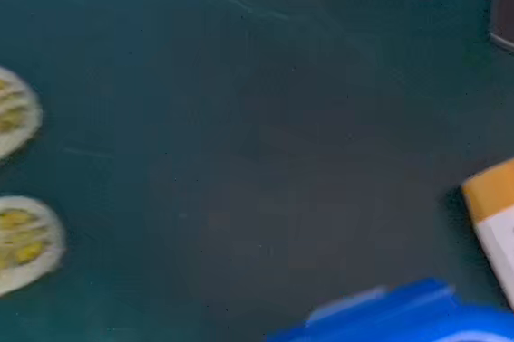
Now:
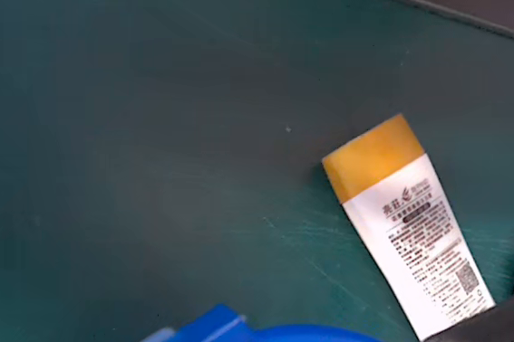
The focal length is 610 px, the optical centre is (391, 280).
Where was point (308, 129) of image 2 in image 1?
[445, 159]
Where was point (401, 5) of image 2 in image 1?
out of view
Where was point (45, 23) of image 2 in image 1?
[252, 48]
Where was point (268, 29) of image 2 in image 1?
[422, 71]
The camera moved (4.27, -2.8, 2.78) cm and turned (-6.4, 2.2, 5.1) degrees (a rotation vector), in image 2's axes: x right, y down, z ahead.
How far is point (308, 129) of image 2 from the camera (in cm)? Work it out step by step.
In image 1: (445, 159)
Lens distortion: small, but non-square pixels can throw off triangulation
Estimated depth ≈ 24.6 cm
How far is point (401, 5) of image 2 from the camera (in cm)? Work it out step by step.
In image 1: out of view, so can't triangulate
Estimated depth ≈ 26.6 cm
